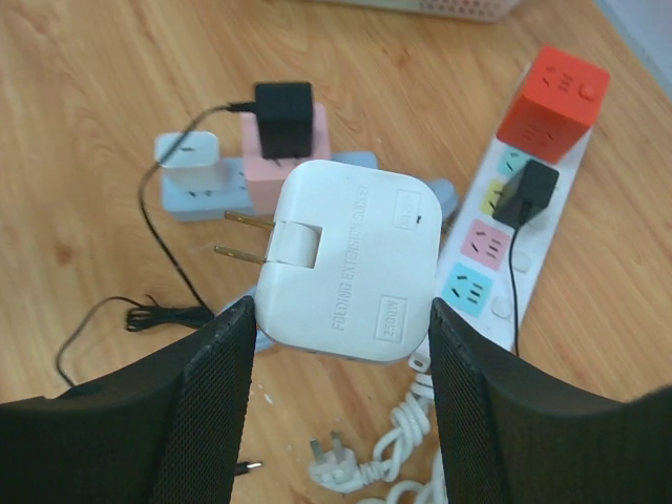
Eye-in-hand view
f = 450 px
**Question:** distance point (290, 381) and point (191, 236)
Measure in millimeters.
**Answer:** I'd say 143 mm.

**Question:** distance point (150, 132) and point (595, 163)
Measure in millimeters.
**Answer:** I'd say 416 mm.

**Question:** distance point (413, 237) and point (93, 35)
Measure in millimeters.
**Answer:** I'd say 431 mm.

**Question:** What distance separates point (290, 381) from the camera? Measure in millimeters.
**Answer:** Depth: 348 mm.

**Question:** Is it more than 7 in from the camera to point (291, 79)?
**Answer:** yes

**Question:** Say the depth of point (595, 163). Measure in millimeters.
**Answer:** Depth: 422 mm.

